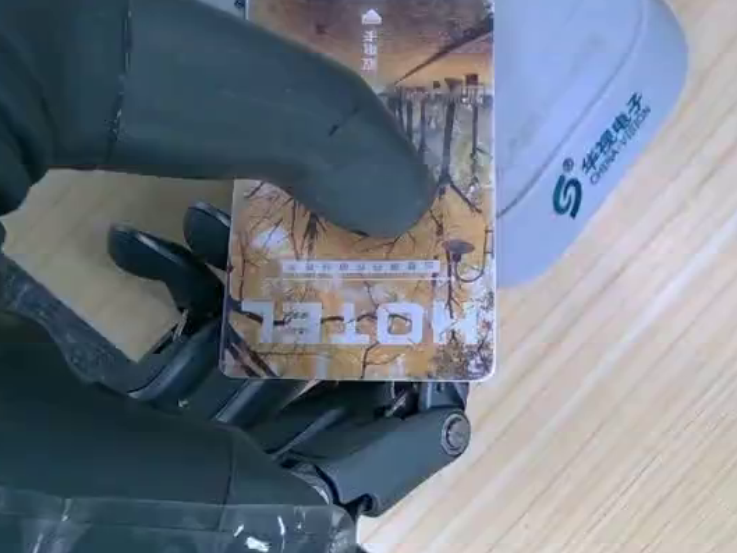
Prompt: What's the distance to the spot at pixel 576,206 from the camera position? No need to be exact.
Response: 0.13 m.

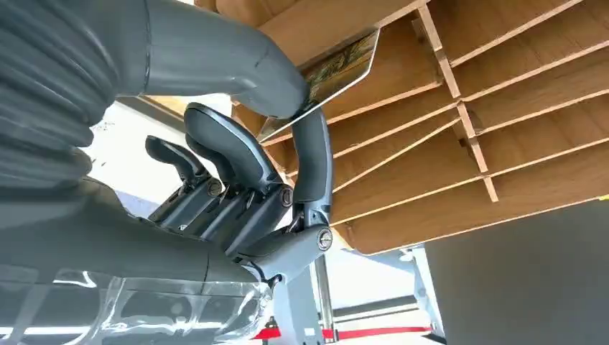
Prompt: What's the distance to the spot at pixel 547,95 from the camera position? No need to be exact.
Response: 0.15 m.

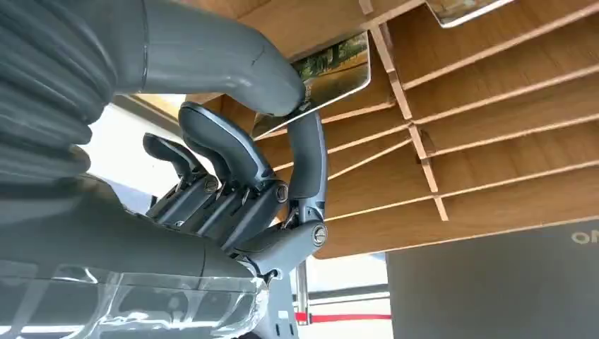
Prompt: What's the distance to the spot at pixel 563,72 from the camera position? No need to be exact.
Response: 0.12 m.

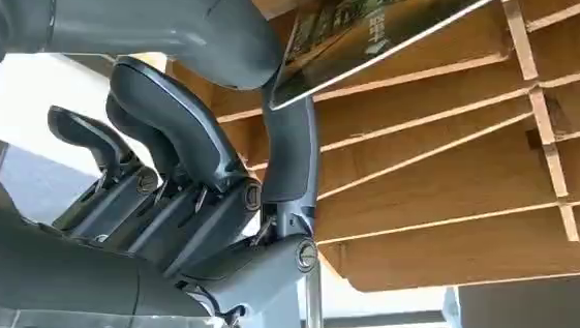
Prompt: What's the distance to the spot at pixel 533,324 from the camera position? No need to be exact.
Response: 0.23 m.

